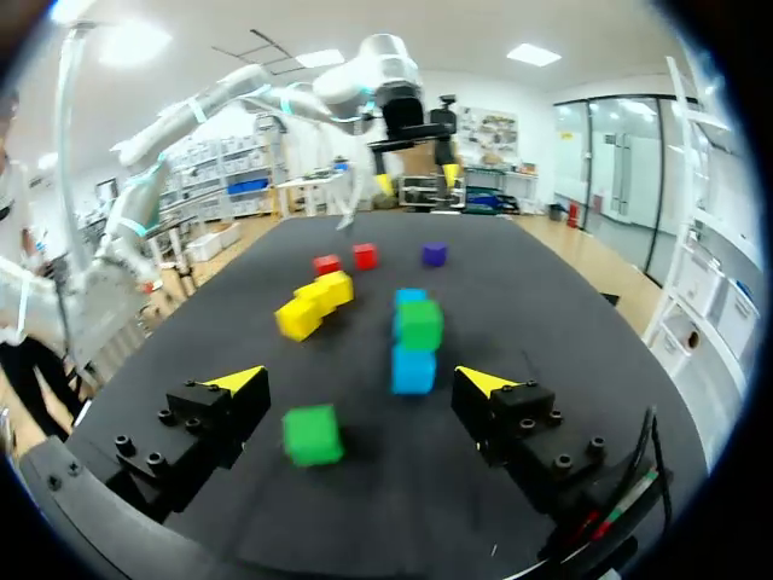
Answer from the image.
<question>Can you confirm whether the stacked green cube at (419, 324) is narrower than 6 centimetres? Answer in JSON.</question>
<answer>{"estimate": true}</answer>
<question>Please state how far the stacked green cube at (419, 324) has to travel left/right, up/down and forward/back, in directions relative to the camera, to get to the loose green cube at (313, 434). In cm, please. Count right and up and forward as positive. Answer in JSON.</question>
<answer>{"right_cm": -7.1, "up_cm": -6.2, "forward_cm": -5.2}</answer>
